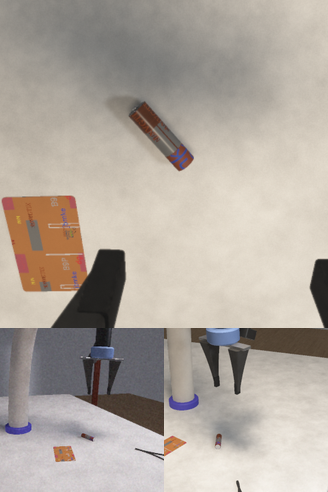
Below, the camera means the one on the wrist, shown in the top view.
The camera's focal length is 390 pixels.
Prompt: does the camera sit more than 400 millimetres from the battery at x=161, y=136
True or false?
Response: False

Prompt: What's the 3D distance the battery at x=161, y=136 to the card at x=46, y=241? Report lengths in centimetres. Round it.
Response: 13

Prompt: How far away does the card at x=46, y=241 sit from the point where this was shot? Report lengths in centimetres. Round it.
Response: 30

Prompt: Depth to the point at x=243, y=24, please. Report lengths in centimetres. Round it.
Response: 23

